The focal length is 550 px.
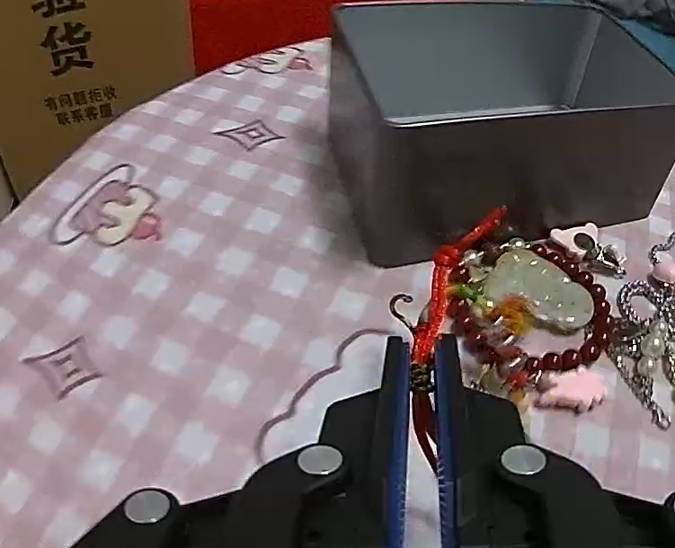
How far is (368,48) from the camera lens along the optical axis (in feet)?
0.782

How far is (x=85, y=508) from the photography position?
15.2 centimetres

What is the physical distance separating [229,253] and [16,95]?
968 mm

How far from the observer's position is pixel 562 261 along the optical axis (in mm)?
213

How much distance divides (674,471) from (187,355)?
0.571ft

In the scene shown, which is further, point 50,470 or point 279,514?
point 50,470

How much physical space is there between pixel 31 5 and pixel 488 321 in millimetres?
976

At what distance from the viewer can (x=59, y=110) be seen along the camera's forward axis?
3.176 feet

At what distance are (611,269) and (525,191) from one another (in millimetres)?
56

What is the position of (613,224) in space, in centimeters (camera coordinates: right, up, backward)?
(12.7, 2.1, -23.3)

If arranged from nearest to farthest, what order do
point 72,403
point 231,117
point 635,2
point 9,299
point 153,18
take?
1. point 72,403
2. point 9,299
3. point 231,117
4. point 153,18
5. point 635,2

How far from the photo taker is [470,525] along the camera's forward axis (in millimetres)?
65

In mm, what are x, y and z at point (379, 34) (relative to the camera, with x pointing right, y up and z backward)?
(17, 108, -234)

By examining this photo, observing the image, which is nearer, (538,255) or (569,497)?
(569,497)

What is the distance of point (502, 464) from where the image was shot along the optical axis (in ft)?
0.234

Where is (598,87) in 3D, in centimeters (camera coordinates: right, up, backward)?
(13.6, 9.7, -25.7)

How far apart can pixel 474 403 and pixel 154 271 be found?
157 millimetres

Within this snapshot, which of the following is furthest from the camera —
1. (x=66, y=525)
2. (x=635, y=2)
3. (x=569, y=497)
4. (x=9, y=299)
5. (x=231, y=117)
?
(x=635, y=2)

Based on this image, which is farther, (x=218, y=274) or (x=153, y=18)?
(x=153, y=18)

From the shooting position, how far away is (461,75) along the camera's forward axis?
262 mm

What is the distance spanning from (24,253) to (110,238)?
0.042m

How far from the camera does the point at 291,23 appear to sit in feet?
4.285

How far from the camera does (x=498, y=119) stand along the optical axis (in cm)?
17.0
